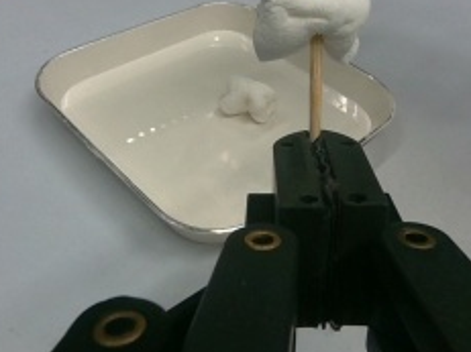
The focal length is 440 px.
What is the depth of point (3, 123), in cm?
22.3
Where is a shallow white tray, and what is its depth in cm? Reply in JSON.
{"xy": [135, 88], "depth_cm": 25.1}
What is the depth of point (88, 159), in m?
0.213
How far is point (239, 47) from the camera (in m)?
0.293
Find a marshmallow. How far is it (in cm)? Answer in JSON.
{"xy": [251, 98], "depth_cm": 24.4}
